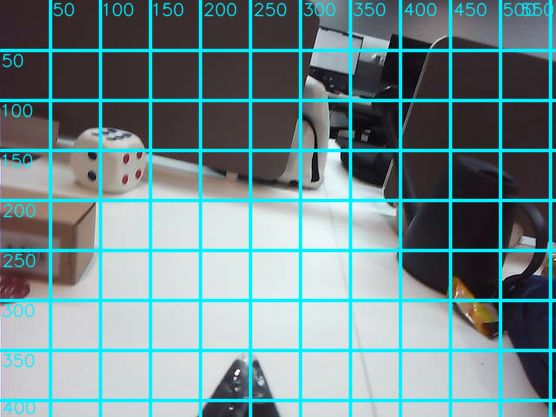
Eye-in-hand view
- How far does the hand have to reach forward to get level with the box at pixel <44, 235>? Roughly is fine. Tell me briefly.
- Estimated 24 cm.
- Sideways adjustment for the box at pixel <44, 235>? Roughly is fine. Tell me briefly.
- 22 cm to the left, approximately.
